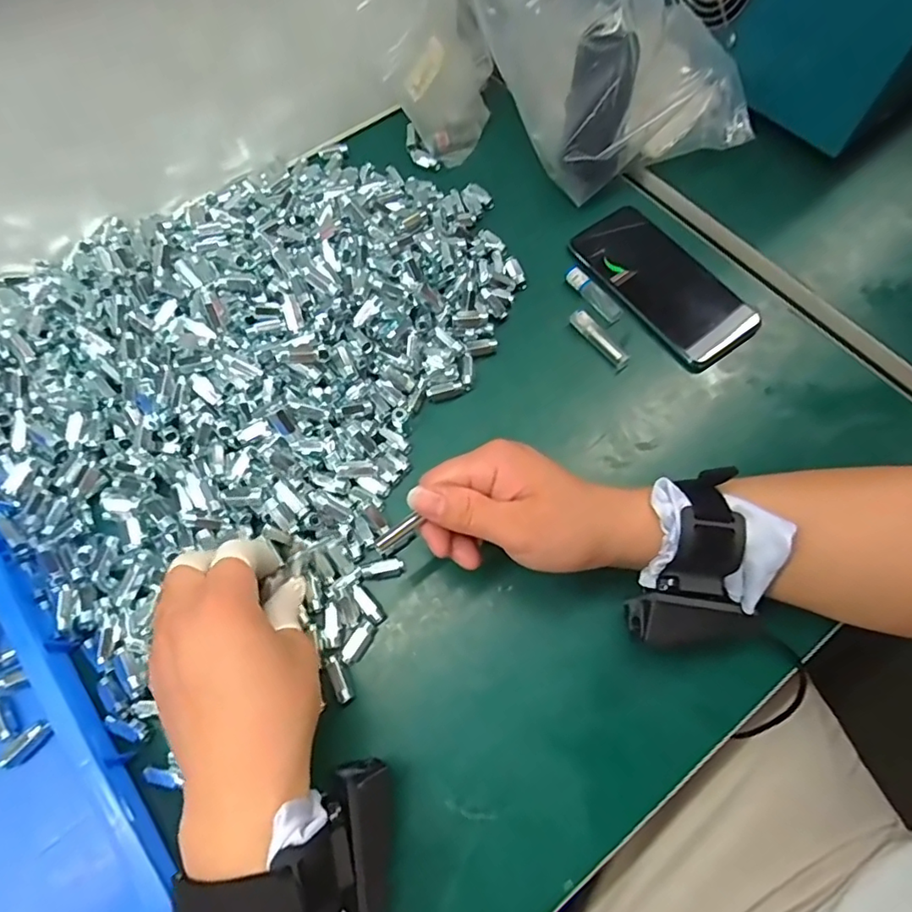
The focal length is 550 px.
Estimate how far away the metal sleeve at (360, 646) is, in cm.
34.5
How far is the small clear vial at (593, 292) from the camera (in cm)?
44.3
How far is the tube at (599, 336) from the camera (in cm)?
42.3
